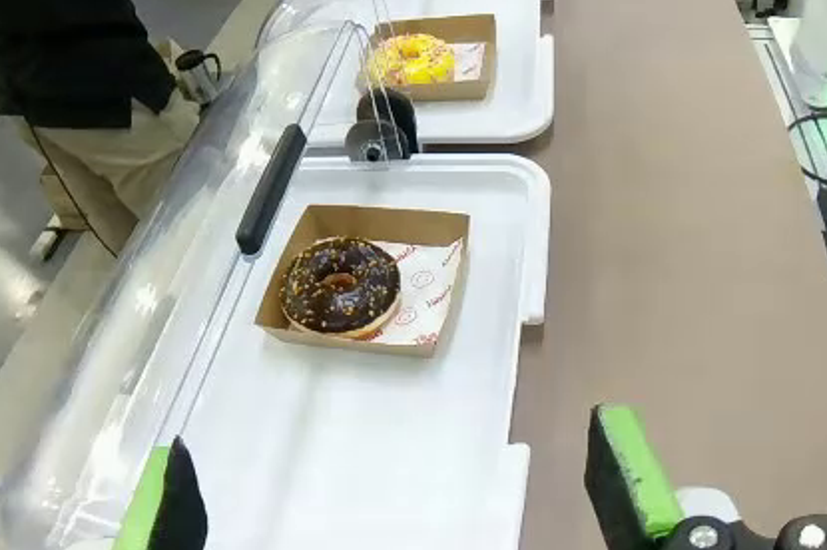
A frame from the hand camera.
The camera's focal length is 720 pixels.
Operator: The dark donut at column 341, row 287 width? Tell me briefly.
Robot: The span of the dark donut at column 341, row 287 from edge to edge is 90mm.
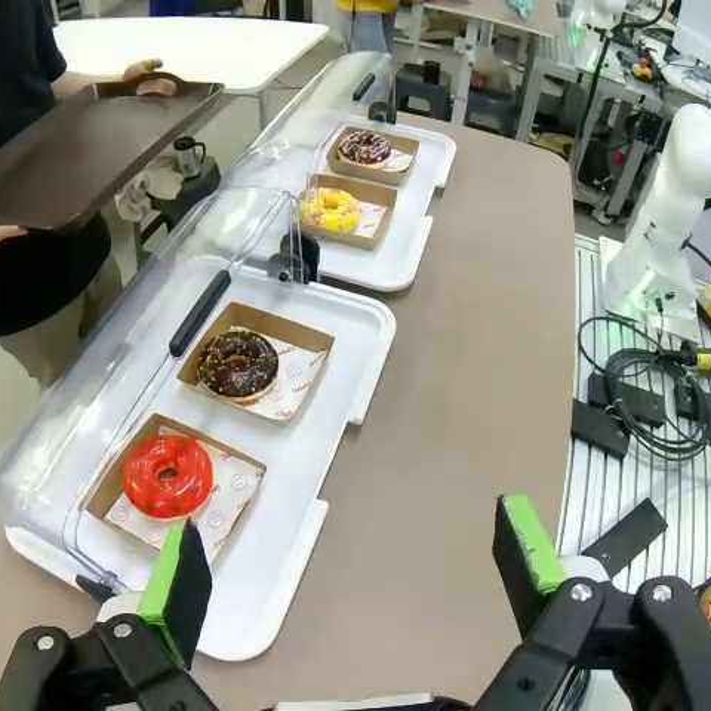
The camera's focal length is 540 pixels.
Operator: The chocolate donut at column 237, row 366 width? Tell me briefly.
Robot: The span of the chocolate donut at column 237, row 366 from edge to edge is 92mm.
